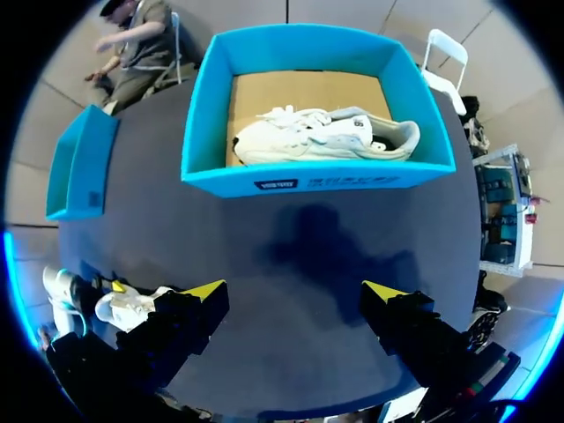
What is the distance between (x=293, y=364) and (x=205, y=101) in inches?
20.22

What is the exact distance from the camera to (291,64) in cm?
31.0

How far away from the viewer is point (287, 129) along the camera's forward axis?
24.1cm

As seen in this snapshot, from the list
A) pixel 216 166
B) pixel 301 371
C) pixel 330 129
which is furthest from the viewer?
pixel 301 371

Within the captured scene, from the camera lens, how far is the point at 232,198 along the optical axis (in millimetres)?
320

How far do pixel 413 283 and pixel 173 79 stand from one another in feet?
5.17

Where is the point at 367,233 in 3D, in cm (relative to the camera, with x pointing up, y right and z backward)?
(-3.2, 13.6, -32.4)

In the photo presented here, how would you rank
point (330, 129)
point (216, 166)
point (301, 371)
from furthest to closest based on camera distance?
1. point (301, 371)
2. point (216, 166)
3. point (330, 129)

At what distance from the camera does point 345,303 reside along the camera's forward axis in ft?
1.04

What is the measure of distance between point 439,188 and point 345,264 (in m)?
0.29

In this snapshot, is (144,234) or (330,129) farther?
(144,234)

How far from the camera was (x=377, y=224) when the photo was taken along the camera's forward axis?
12.81 inches

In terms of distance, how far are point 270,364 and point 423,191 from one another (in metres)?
0.50

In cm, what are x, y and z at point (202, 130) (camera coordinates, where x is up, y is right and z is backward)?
(11.9, -12.8, -21.5)

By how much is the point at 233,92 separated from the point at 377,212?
15.35 inches

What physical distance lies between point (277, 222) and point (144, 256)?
0.31 meters

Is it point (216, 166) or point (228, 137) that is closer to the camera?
point (216, 166)

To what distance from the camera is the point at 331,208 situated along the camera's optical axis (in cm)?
32.4

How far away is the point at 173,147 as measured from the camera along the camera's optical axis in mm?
322

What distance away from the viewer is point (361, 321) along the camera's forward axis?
1.036 ft

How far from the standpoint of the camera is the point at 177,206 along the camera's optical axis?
0.32 meters

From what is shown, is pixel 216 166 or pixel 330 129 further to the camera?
pixel 216 166

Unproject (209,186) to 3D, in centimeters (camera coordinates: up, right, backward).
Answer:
(3.9, -11.0, -22.1)
